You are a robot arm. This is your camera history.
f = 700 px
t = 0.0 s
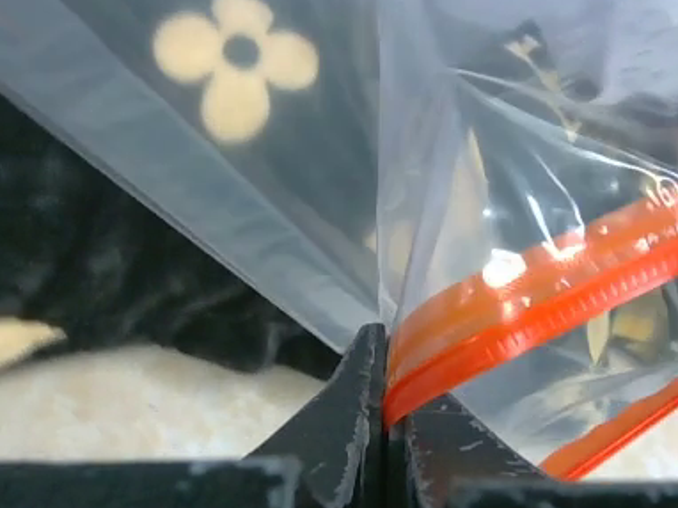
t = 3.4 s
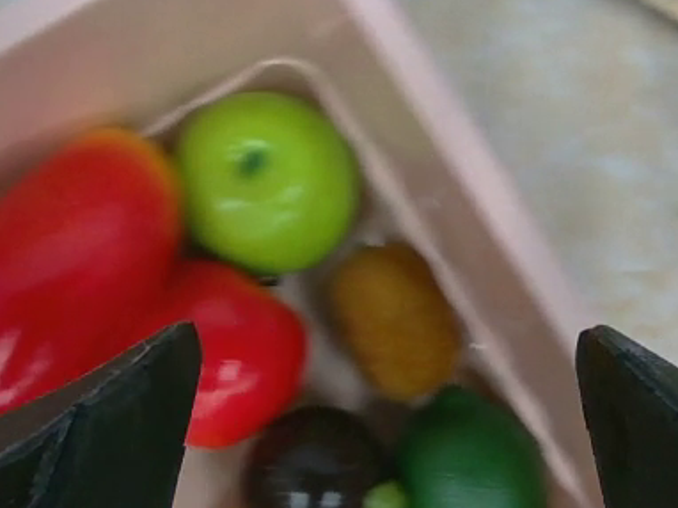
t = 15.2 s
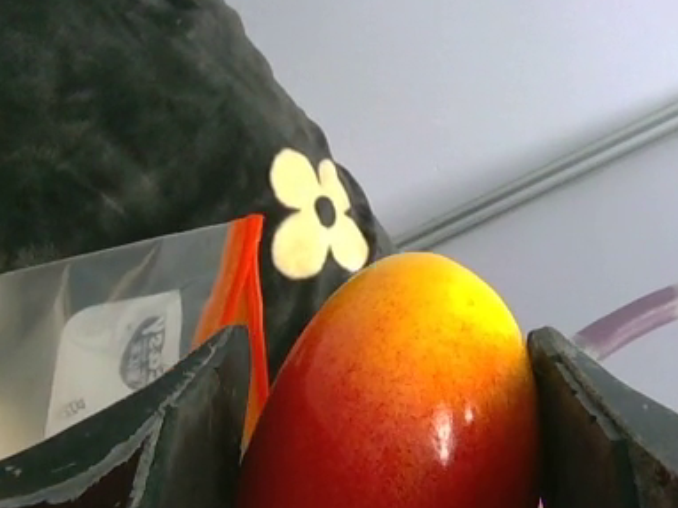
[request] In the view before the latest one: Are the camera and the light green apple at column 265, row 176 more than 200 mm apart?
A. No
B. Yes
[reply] B. Yes
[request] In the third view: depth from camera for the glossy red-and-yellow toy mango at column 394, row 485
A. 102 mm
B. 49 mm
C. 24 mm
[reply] A. 102 mm
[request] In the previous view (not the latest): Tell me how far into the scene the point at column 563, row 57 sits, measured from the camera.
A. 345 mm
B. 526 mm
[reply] A. 345 mm
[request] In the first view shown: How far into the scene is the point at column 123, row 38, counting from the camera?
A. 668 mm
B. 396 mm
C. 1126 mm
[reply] B. 396 mm
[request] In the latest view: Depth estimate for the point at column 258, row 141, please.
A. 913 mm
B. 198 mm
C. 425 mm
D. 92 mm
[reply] C. 425 mm
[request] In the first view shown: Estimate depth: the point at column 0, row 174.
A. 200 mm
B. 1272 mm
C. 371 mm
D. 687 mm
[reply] C. 371 mm
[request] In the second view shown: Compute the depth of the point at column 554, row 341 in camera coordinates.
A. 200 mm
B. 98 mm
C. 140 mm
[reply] A. 200 mm
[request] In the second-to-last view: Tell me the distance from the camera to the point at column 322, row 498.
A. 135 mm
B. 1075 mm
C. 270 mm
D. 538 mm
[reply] C. 270 mm
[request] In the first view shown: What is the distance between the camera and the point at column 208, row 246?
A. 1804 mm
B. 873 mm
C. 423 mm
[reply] C. 423 mm
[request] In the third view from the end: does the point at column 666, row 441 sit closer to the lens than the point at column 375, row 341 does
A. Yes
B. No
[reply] B. No
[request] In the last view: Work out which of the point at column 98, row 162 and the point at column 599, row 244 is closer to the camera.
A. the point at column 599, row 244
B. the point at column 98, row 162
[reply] B. the point at column 98, row 162
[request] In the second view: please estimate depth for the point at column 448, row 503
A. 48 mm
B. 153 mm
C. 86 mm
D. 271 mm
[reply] D. 271 mm
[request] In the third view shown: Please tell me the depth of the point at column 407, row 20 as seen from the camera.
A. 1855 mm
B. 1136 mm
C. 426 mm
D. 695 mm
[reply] D. 695 mm
